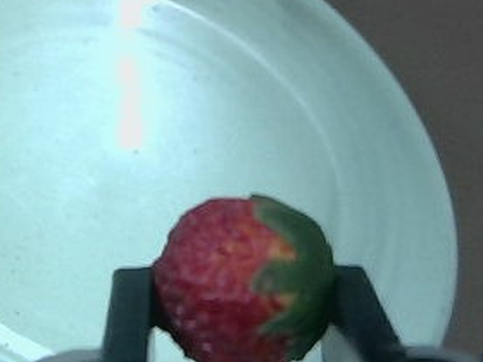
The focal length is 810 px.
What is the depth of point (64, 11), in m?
0.213
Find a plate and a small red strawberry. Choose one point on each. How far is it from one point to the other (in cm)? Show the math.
Plate: pixel (14, 80), depth ≈ 22.8 cm
Small red strawberry: pixel (244, 269), depth ≈ 13.6 cm
Difference across the image ≈ 6.8 cm
Depth difference = 22.8 − 13.6 = 9.2 cm
Straight-line distance = √(difference across the image² + depth difference²) = √(6.8² + 9.2²) = 11.4 cm
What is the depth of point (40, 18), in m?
0.215
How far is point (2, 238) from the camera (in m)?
0.257
